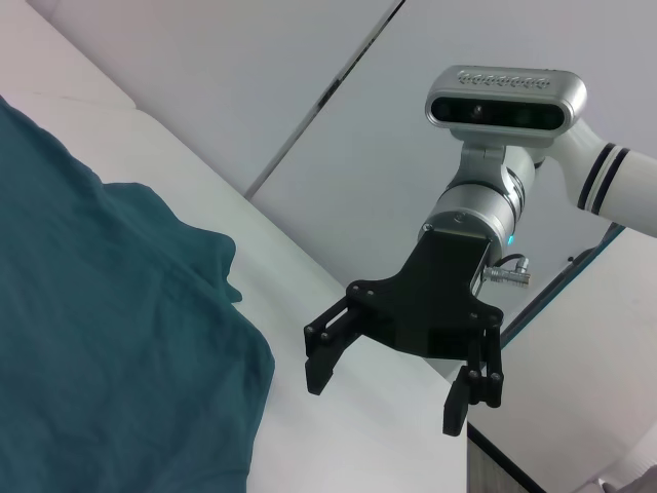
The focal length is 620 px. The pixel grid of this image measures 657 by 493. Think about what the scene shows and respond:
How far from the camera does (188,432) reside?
370 mm

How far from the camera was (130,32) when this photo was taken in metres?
0.843

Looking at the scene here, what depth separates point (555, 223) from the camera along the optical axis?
737 mm

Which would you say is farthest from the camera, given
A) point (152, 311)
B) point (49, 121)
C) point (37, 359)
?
point (49, 121)

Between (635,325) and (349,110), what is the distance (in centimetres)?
158.8

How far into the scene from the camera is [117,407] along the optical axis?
34.9 cm

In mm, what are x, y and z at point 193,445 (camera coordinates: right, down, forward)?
(-74, 113, 363)

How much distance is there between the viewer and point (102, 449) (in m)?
0.318

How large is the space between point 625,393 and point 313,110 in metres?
1.709

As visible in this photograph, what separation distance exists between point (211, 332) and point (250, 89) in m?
0.427

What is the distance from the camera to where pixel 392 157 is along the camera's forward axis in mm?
769

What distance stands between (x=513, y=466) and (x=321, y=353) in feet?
6.708

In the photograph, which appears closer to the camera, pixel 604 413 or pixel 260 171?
pixel 260 171

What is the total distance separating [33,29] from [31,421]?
642 mm

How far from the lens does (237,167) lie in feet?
2.701

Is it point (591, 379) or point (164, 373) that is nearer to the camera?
point (164, 373)

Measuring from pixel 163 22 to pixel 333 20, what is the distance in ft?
0.757

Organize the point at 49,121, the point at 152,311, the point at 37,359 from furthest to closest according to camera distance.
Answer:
the point at 49,121 > the point at 152,311 > the point at 37,359

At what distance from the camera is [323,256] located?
81.9 centimetres

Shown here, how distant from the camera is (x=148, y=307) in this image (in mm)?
446

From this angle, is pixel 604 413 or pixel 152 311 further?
pixel 604 413

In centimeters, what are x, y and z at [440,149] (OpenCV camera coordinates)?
(14.3, -12.1, 75.2)

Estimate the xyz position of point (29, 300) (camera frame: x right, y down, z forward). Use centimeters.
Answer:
(-17.3, 3.0, 37.4)
